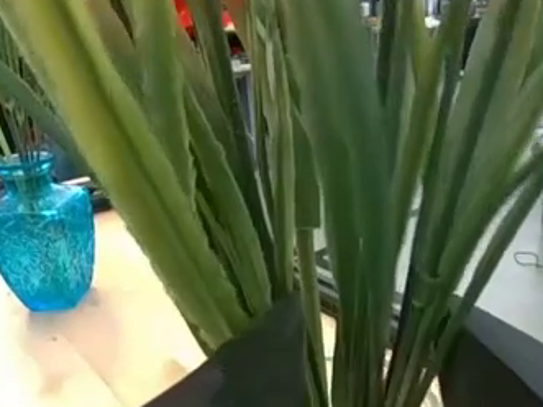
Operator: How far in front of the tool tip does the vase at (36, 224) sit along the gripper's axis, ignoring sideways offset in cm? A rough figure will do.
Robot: ~29 centimetres.
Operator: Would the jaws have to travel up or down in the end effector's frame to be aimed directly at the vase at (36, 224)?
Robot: Down.
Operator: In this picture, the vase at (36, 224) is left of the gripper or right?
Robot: Left.
